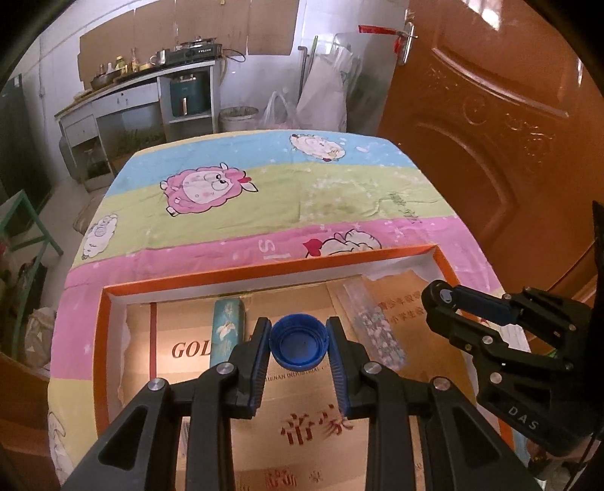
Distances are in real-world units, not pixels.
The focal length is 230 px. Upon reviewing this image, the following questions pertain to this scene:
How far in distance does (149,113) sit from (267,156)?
1586 mm

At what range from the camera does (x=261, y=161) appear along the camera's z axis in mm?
307

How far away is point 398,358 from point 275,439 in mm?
98

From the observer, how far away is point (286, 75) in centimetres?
131.0

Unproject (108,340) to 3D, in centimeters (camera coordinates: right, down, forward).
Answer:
(-14.6, 5.8, 12.4)

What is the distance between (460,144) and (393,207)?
0.443 m

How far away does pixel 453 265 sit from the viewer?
23.1 cm

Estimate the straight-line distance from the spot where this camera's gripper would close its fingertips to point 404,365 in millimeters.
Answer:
79

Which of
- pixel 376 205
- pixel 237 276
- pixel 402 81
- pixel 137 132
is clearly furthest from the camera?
pixel 137 132

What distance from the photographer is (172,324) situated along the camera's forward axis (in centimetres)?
15.8

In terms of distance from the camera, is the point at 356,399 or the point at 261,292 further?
the point at 261,292

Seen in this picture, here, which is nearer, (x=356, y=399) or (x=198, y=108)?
(x=356, y=399)

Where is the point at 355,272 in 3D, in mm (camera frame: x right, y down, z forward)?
(47, 7, 194)

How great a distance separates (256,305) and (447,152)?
669mm

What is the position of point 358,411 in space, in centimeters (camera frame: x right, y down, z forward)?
(2.0, 5.0, 6.6)

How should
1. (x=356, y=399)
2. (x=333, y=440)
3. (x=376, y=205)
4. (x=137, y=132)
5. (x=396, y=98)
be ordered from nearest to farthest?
(x=356, y=399)
(x=333, y=440)
(x=376, y=205)
(x=396, y=98)
(x=137, y=132)

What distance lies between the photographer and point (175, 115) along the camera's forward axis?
3.631 feet

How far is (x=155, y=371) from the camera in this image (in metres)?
0.134

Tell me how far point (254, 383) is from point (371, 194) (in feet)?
0.906

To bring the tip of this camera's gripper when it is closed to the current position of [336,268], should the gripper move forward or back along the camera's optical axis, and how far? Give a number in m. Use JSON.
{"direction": "forward", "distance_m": 0.054}

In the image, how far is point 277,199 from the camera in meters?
0.258

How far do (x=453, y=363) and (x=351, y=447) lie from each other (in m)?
0.110

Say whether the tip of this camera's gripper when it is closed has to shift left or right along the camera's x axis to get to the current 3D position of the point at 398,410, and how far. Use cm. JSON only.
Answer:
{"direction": "right", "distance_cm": 3.1}

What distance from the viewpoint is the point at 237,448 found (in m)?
0.111

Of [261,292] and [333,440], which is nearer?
[333,440]

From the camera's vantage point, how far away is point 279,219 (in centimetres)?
23.9

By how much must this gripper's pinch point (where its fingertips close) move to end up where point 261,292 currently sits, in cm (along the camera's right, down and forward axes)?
(-3.1, -1.2, 5.1)
